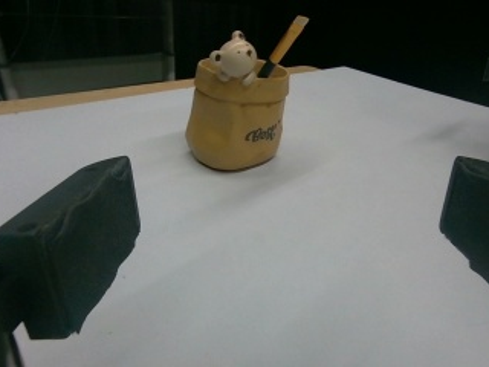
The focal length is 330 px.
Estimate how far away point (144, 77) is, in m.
1.794
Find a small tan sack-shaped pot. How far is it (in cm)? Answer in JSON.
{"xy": [233, 133], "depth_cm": 26.0}
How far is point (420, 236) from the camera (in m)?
0.236
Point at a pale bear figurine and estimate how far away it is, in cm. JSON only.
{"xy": [236, 57], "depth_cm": 22.5}
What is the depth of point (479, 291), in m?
0.197
